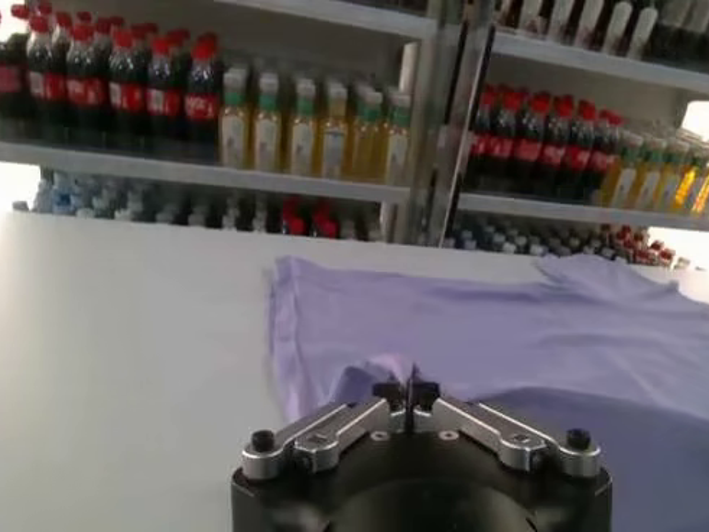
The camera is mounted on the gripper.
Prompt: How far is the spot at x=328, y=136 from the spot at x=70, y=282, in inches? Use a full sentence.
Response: distance from the spot at x=328, y=136 to the spot at x=70, y=282 is roughly 28.4 inches

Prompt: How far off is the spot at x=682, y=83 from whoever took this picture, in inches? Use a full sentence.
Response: The spot at x=682, y=83 sits 44.8 inches from the camera.

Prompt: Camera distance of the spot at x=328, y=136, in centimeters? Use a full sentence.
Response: Along the camera's viewing axis, the spot at x=328, y=136 is 103.9 centimeters out.

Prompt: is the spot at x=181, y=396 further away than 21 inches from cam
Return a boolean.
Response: False

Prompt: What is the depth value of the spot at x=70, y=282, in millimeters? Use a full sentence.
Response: From the viewpoint of this photo, the spot at x=70, y=282 is 407 millimeters away.

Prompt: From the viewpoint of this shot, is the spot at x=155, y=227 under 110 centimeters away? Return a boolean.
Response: True

